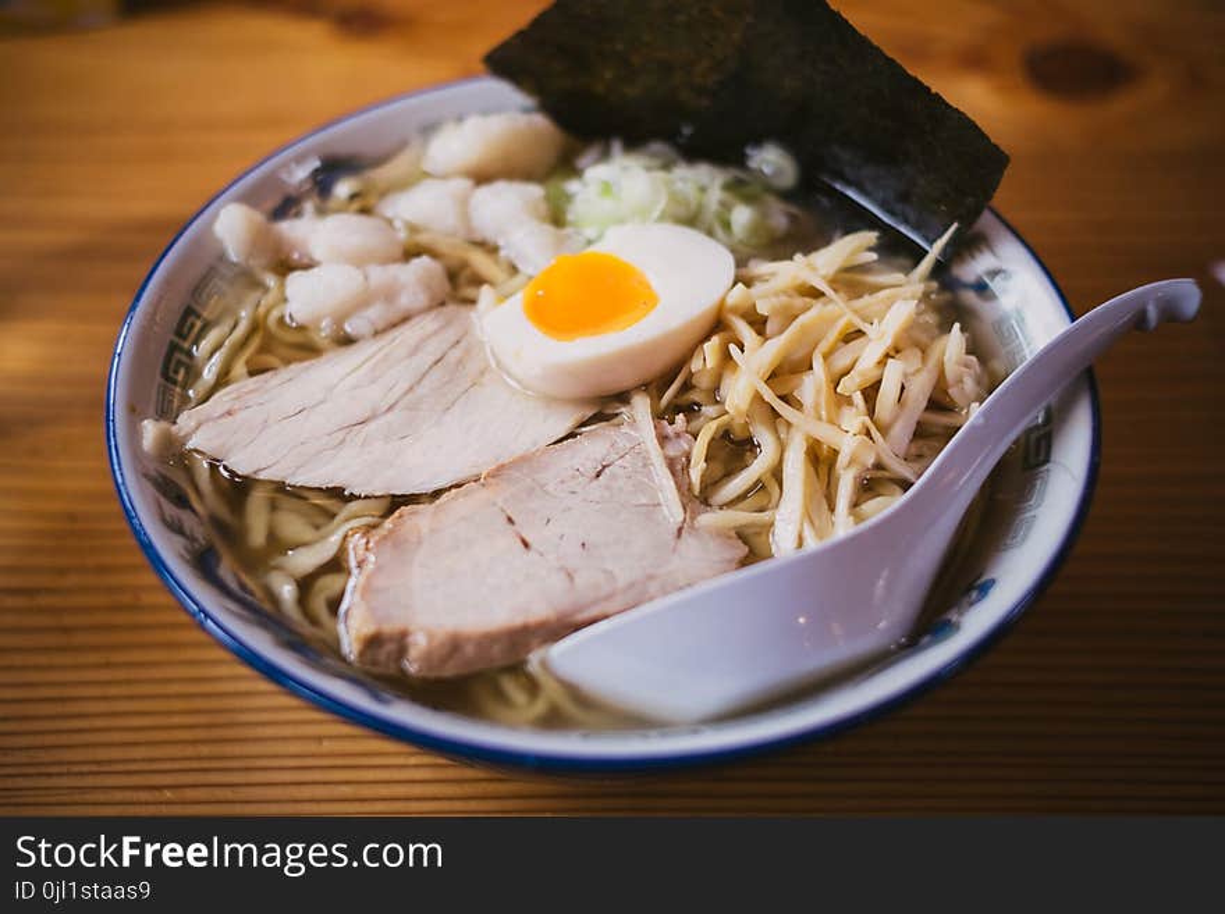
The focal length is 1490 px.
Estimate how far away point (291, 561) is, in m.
0.32
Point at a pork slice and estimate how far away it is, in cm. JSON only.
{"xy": [379, 413], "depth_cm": 33.9}
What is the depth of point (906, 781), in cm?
31.3
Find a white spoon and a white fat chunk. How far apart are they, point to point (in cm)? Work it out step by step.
White spoon: at (837, 575), depth: about 28.5 cm
White fat chunk: at (305, 238), depth: about 37.5 cm
Offset across the image: about 14.3 cm
Depth offset = 37.5 - 28.5 = 9.0 cm
Total distance = sqrt(offset across the image^2 + depth offset^2) = sqrt(14.3^2 + 9.0^2) = 16.9 cm
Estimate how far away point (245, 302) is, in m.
0.36
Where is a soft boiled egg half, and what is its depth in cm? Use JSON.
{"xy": [611, 312], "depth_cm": 34.0}
